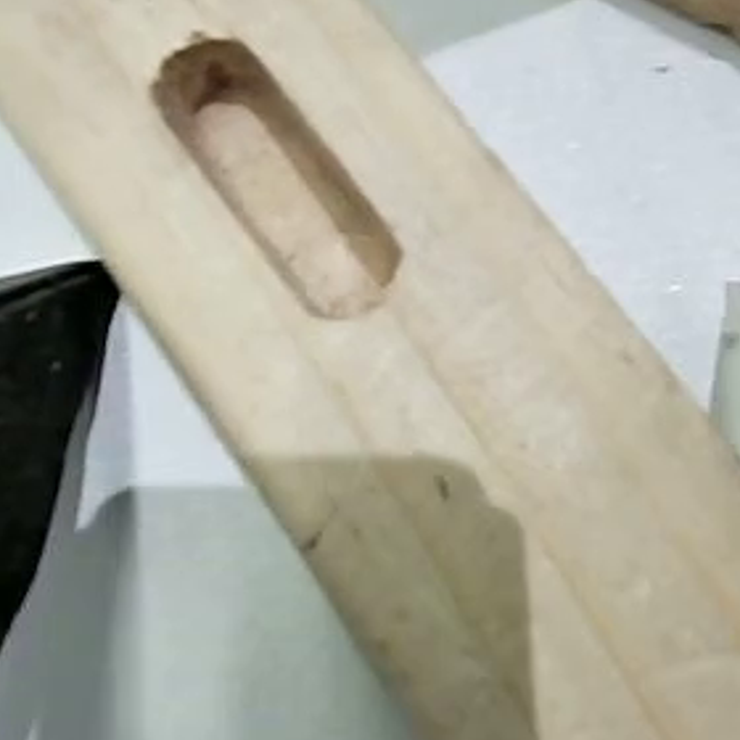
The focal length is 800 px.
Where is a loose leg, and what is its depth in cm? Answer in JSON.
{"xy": [447, 445], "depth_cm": 8.0}
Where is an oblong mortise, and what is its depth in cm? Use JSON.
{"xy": [273, 178], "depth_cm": 9.2}
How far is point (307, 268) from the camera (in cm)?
8.9
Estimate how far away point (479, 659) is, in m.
0.075
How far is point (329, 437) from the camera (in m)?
0.080
